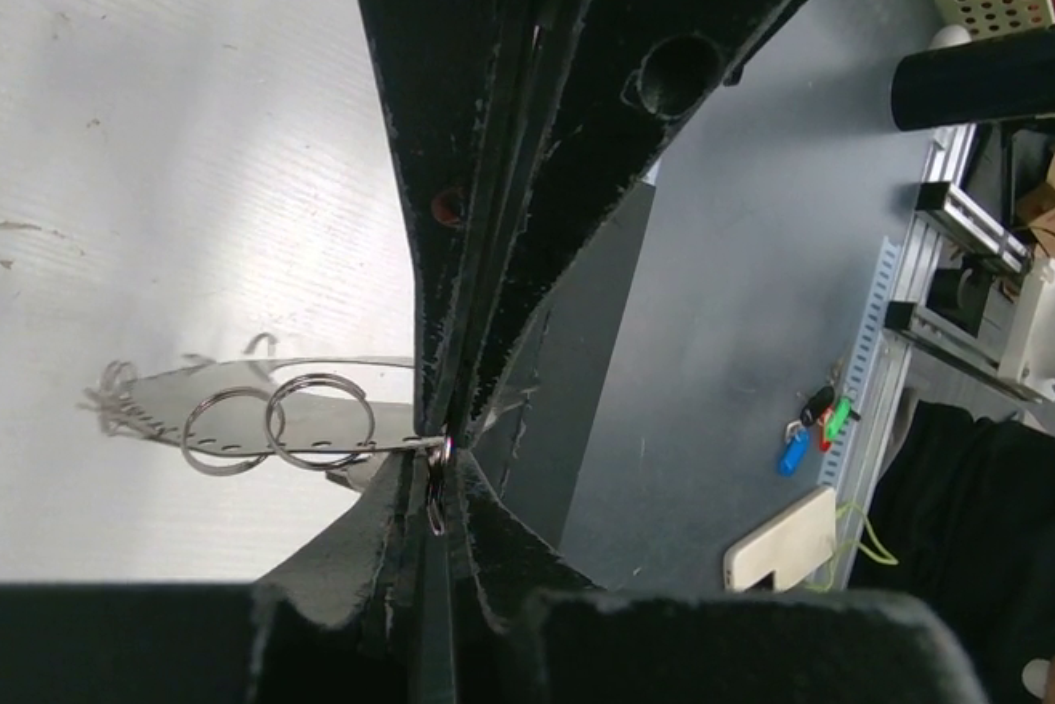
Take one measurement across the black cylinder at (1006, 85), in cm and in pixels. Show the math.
Real size ~ 6.8 cm
Edges: (998, 39), (1012, 118)
Apparent size = sqrt((1012 - 998)**2 + (118 - 39)**2) = 80 px
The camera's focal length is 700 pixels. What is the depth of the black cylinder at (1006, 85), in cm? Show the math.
Depth = focal length * real size / apparent size = 700 * 6.8 / 80 = 59.5 cm
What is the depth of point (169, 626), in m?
0.033
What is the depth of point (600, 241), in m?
0.474
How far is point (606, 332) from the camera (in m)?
0.493
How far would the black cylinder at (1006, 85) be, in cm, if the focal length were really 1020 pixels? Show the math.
Depth = focal length * real size / apparent size = 1020 * 6.8 / 80 = 86.7 cm
